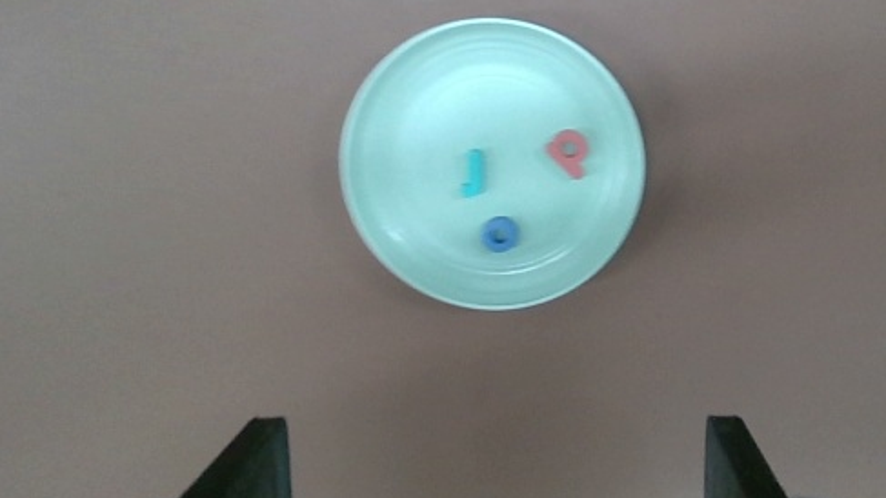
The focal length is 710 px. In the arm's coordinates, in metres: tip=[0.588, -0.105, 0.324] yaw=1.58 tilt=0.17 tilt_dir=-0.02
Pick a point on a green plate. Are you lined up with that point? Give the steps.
Green plate: at (492, 144)
Going straight down, the gripper lands at: (530, 137)
Gap right in the image ≈ -0.026 m
Gap up in the image ≈ -0.004 m
Image right, in the arm's axes = (cos(yaw), sin(yaw)) = (cos(1.58), sin(1.58)) = (-0.009, 1.000)
Image up, in the arm's axes = (-sin(yaw), cos(yaw)) = (-1.000, -0.009)
Move = gap right · image right + gap up · image up = -0.026 · (-0.009, 1.000) + (-0.004) · (-1.000, -0.009) = (0.004, -0.026) m
Target = tip + move = (0.588, -0.105) + (0.004, -0.026) = (0.592, -0.131) m
Distance to move = √(0.004² + (-0.026)²) = 0.026 m
Lined up (within 0.02 m)? 0.026 ≥ 0.02, so no
